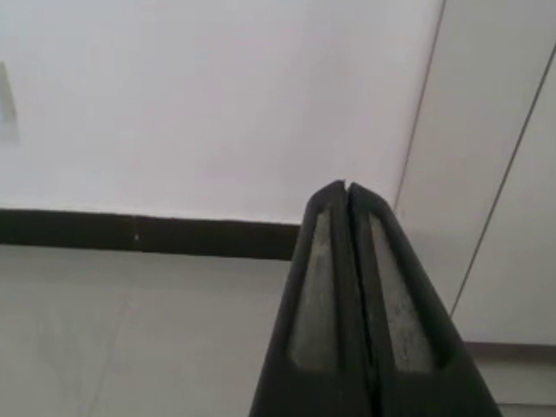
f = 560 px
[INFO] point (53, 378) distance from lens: 607 millimeters
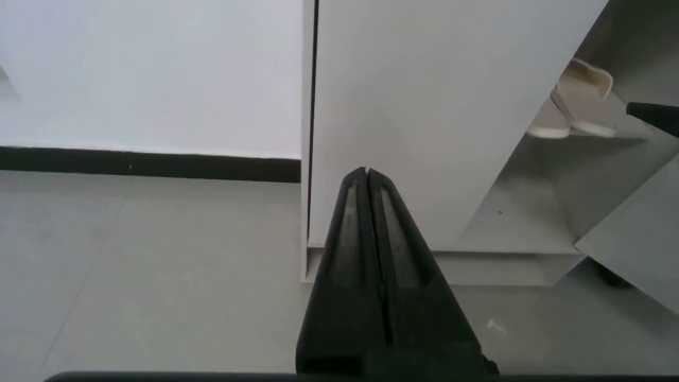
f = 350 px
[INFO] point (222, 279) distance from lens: 558 millimeters
